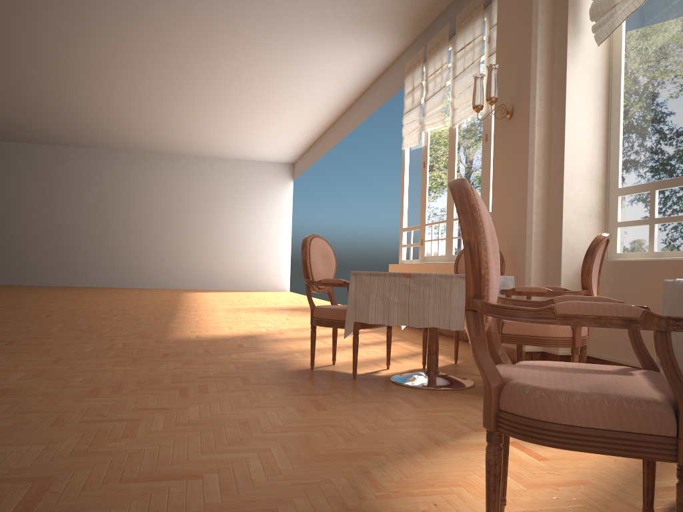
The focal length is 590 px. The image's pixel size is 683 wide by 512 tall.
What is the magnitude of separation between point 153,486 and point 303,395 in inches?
56.6

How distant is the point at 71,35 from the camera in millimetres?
8657

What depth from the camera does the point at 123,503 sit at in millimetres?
1661

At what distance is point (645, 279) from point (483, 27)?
3636mm

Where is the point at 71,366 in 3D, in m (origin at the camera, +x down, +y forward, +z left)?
(0.67, 3.84, 1.75)

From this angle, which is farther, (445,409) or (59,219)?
(59,219)

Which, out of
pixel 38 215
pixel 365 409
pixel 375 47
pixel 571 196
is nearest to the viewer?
pixel 365 409

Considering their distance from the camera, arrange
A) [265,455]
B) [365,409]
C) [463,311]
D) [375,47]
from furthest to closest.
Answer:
[375,47] → [463,311] → [365,409] → [265,455]

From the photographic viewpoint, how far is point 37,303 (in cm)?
953

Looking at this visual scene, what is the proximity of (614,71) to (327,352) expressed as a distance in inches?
119

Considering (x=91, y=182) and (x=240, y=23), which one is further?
(x=91, y=182)

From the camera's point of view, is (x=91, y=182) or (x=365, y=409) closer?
(x=365, y=409)

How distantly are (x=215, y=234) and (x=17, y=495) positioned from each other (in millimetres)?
16486

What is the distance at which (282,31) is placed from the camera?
27.1 feet

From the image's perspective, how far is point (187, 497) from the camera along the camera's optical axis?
5.64 feet

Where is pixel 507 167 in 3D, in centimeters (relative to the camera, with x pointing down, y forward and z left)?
(-75, 461, -130)

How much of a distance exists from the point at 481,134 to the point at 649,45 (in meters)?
2.34

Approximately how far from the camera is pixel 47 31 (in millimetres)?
8537

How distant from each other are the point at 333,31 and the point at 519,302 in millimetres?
7293

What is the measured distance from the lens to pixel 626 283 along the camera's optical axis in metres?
3.80

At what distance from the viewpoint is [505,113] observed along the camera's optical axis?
181 inches

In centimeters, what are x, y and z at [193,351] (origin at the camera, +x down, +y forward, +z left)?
(70, 473, 118)

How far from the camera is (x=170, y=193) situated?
1754 cm
